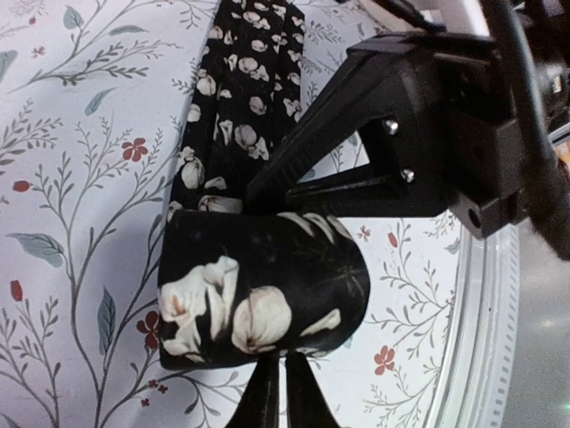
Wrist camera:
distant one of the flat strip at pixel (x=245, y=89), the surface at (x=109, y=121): flat strip at pixel (x=245, y=89)
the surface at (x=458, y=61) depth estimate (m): 0.077
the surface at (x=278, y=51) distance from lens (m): 0.203
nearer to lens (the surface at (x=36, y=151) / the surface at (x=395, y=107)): surface at (x=395, y=107)
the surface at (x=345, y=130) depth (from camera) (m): 0.101
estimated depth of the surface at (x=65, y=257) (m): 0.110
